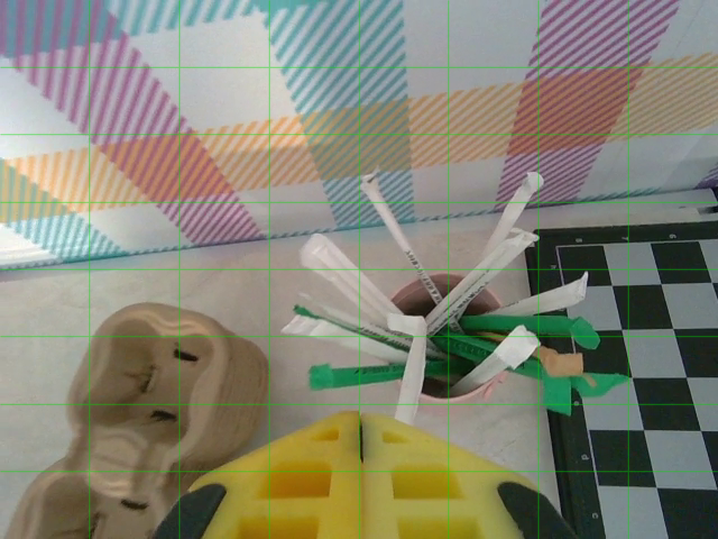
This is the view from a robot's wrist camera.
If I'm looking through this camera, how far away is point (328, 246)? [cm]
26.4 centimeters
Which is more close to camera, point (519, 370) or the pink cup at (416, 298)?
Point (519, 370)
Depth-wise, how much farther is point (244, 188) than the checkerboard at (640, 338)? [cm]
6.8 centimeters
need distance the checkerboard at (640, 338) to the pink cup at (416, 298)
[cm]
19.0 centimeters
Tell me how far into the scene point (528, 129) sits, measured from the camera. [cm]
37.6 centimeters
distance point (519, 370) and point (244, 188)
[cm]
30.0 centimeters
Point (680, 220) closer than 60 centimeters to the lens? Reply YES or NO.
YES
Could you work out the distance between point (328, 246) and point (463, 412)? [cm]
22.8 centimeters
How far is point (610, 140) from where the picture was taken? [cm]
39.6 centimeters
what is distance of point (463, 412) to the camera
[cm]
39.9 centimeters
